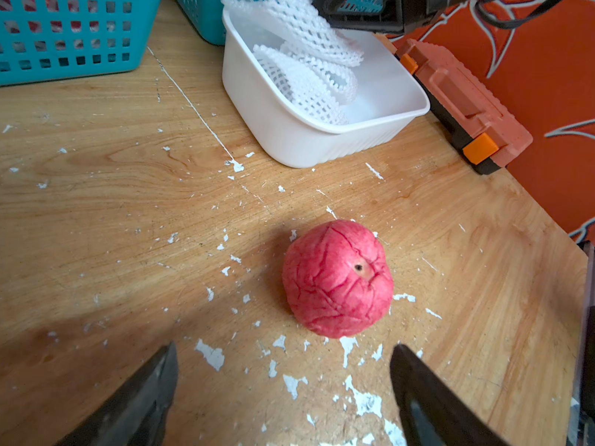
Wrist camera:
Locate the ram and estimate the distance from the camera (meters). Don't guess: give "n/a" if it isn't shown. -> n/a
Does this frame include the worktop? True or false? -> True
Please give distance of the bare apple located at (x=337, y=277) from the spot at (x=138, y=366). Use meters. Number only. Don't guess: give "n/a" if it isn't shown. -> 0.114
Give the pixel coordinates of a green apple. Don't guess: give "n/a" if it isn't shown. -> n/a
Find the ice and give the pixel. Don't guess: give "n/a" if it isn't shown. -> n/a
